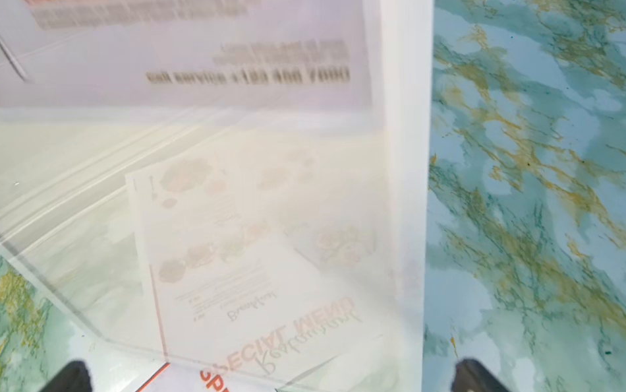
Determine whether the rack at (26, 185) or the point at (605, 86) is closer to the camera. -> Pretty sure it's the rack at (26, 185).
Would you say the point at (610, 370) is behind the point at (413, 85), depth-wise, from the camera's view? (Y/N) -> Y.
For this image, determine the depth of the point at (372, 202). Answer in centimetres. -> About 14.2 cm from the camera.
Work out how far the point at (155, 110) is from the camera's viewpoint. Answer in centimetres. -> 12.9 cm or so.
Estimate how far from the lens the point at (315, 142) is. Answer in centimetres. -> It's about 12.7 cm away.
